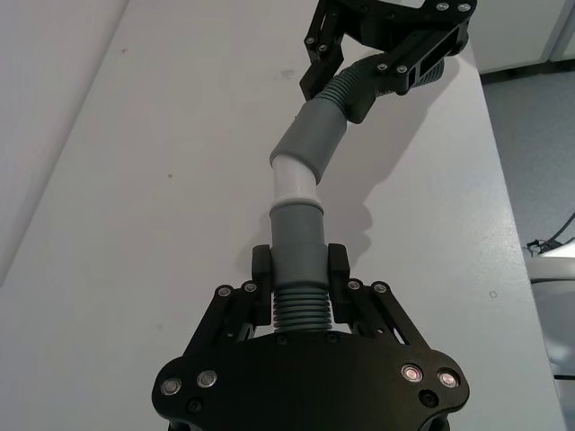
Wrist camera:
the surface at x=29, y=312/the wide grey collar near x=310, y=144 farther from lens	The surface at x=29, y=312.
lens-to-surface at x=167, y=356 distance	26.1 cm.
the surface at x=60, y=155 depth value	39.9 cm.
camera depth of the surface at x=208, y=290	29.0 cm.
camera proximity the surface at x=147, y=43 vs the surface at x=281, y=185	The surface at x=281, y=185.
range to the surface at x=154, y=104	42.7 cm.
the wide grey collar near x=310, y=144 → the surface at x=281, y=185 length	2.6 cm.
